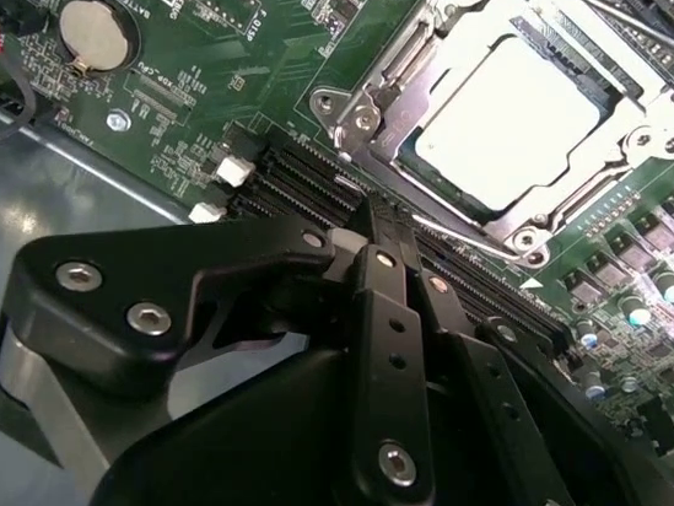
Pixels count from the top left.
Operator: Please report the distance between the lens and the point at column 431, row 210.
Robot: Roughly 6.6 inches.
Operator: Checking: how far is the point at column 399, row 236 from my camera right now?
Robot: Roughly 5.4 inches.
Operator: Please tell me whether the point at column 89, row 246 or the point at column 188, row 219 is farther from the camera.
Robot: The point at column 188, row 219.
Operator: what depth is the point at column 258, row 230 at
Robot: Roughly 4.1 inches.
